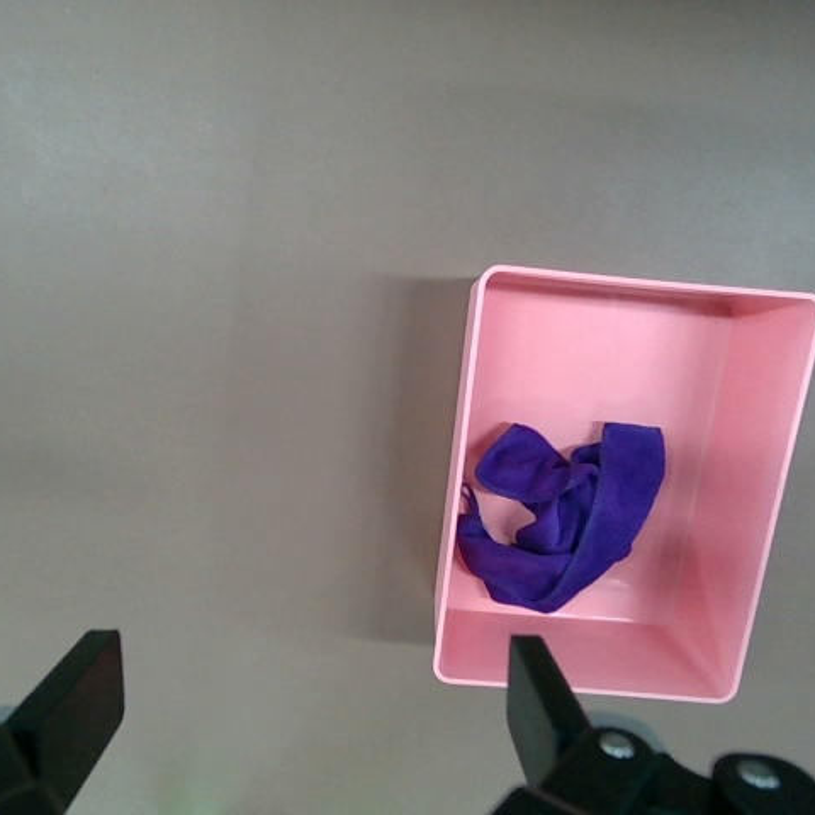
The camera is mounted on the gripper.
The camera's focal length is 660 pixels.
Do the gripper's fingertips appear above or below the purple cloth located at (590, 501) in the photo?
below
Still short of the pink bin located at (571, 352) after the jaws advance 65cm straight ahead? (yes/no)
no
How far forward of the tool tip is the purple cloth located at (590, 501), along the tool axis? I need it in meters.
0.370m
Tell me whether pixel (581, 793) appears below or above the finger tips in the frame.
below
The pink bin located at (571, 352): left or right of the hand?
right
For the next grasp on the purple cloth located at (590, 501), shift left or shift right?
right
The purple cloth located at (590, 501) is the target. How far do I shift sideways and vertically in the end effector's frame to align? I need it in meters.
0.199m right and 0.059m down
